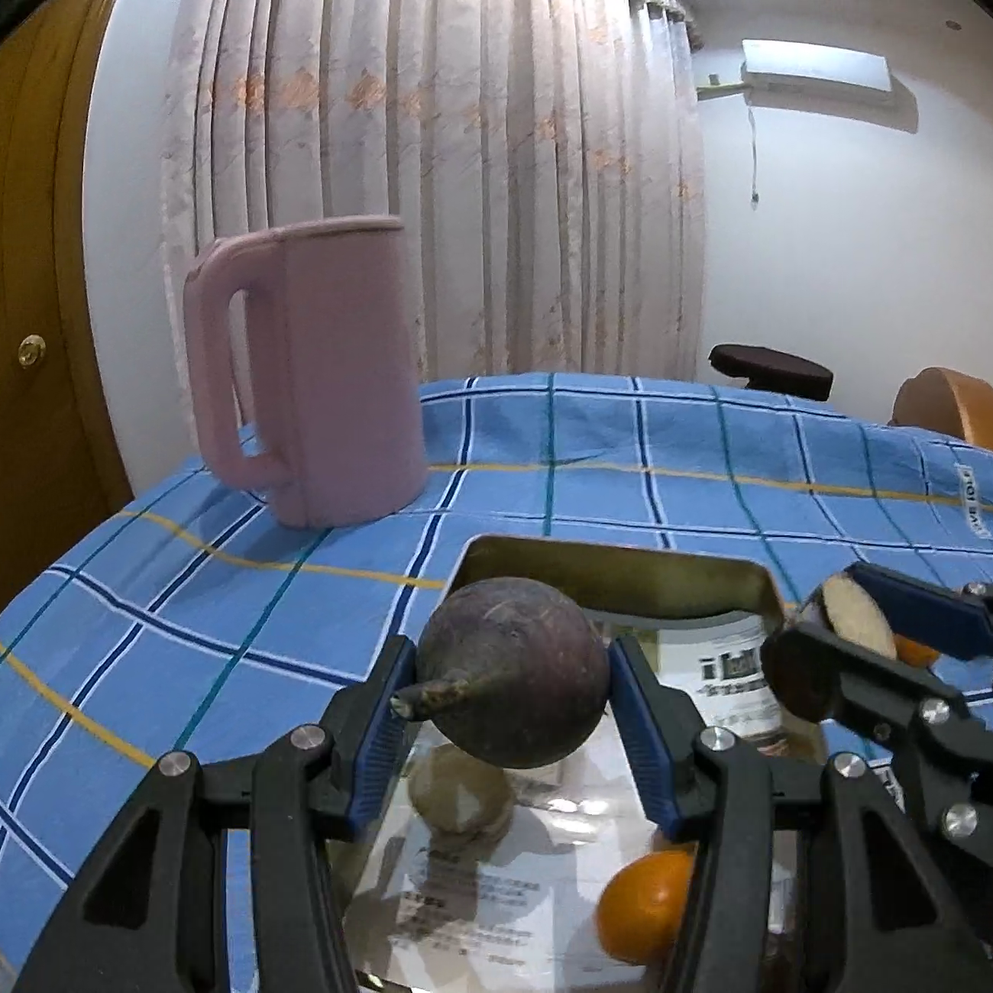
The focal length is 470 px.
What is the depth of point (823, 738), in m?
0.120
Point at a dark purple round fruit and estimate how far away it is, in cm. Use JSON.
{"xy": [513, 667], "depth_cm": 9.6}
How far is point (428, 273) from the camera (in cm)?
107.2
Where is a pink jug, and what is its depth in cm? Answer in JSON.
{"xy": [331, 367], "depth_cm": 27.5}
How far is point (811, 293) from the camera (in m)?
1.886
